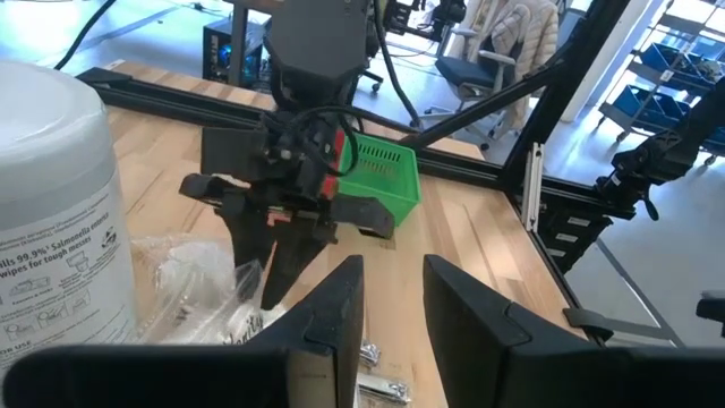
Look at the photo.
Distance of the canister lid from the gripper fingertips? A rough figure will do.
5 inches
